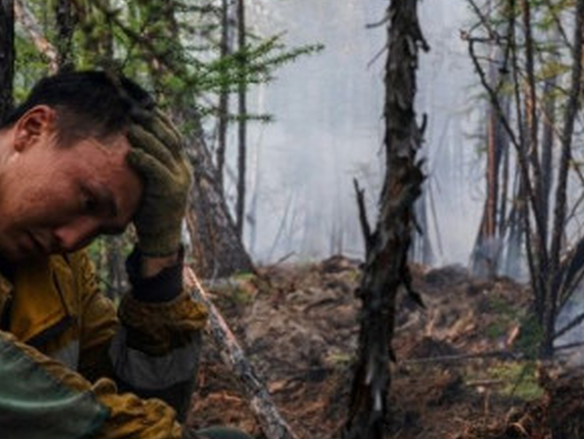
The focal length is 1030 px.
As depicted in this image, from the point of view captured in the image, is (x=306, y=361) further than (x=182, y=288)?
Yes

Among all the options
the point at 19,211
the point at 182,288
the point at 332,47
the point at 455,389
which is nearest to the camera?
the point at 19,211

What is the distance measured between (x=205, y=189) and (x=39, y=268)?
26.3ft

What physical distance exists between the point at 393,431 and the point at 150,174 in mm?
4533

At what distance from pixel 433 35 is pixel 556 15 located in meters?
38.2

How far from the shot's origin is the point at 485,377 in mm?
8588

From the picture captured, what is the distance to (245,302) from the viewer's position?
32.2 feet

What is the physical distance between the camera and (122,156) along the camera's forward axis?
9.11 feet

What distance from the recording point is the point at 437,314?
11.4m

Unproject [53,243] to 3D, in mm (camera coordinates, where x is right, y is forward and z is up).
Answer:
(-635, 2733, -64)

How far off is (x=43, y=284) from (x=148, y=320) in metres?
0.41

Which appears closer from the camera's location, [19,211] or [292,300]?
[19,211]

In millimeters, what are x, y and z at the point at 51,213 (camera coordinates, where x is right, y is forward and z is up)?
(-630, 2684, 16)

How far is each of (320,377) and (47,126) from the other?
5721 millimetres

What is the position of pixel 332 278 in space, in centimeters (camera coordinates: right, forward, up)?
(47, 1219, -68)

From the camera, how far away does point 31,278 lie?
2872mm

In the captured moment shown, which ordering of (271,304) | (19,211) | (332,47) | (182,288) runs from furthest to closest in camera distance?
(332,47) > (271,304) > (182,288) > (19,211)

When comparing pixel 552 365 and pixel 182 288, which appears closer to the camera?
pixel 182 288

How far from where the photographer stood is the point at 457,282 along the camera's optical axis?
12775 mm

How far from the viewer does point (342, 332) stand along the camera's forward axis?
10.3 metres

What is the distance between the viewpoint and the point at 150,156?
2.84 metres

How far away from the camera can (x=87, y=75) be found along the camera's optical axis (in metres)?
2.81

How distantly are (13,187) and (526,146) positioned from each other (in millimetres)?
6936
